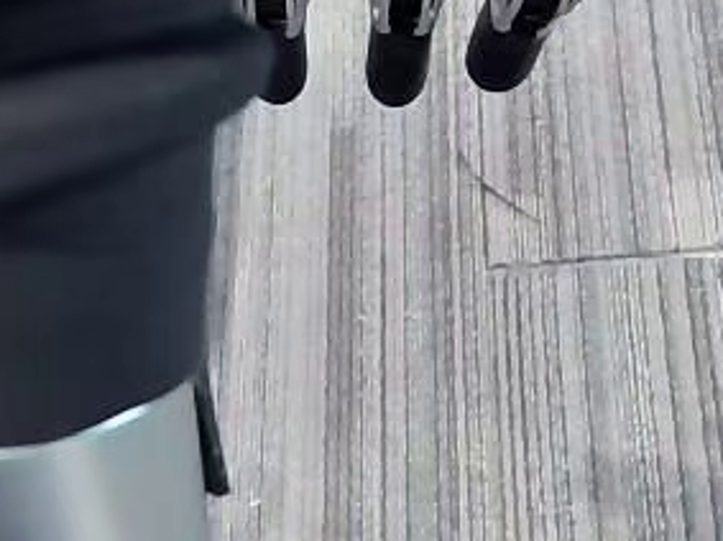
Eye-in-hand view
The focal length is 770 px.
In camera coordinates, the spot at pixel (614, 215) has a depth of 561 millimeters.
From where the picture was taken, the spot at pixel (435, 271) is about 569 millimeters away.
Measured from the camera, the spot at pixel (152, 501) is 63 millimeters away.
